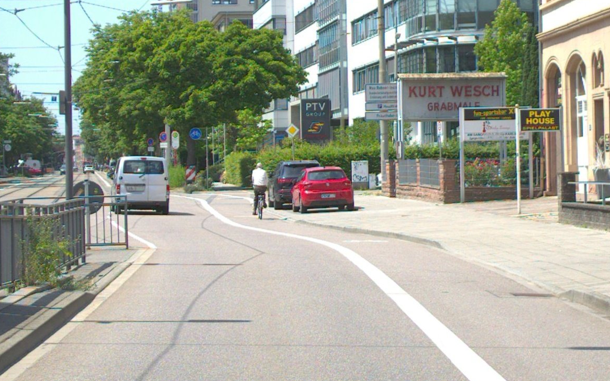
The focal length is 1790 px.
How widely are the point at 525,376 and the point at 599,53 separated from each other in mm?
36950

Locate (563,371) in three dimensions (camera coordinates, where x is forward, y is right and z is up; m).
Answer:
(12.96, 1.87, -1.30)

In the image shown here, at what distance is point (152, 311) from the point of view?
17.9 m

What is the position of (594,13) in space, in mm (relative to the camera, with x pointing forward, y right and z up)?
(49311, 7940, 4820)

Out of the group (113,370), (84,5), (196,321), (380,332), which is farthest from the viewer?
(84,5)

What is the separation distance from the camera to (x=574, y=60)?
52357 millimetres

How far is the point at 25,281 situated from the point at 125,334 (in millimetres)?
3217

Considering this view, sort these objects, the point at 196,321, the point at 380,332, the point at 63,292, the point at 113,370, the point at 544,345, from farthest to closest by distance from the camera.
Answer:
the point at 63,292 → the point at 196,321 → the point at 380,332 → the point at 544,345 → the point at 113,370

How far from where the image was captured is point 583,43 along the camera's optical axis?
167 ft

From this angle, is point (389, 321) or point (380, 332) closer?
point (380, 332)

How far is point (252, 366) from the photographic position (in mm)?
13071

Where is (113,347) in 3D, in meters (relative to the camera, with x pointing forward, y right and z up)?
(14.43, -1.54, -1.25)

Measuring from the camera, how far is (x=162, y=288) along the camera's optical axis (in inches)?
830

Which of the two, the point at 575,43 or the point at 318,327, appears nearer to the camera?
the point at 318,327

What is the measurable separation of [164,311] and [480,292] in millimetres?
4339

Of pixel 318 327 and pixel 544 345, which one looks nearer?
pixel 544 345

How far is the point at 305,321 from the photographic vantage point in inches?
664

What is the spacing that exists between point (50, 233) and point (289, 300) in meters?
2.65

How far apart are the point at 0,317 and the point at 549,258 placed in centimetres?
1315

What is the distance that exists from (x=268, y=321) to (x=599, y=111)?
1370 inches

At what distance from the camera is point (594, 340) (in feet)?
49.7

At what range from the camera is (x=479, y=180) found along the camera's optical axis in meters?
54.6

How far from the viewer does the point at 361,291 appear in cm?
2060
